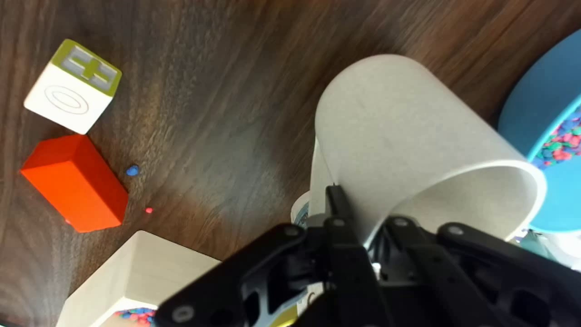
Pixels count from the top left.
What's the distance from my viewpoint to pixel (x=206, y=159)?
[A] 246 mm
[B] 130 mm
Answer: [A]
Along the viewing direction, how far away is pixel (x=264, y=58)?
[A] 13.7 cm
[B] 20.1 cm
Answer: [B]
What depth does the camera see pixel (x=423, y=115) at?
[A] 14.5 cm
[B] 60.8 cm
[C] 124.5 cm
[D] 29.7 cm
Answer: [A]
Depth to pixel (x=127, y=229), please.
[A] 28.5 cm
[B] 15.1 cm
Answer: [A]
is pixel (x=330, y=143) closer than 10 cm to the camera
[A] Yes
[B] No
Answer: [B]
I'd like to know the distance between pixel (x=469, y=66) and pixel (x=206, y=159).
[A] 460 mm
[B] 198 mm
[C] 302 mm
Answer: [B]
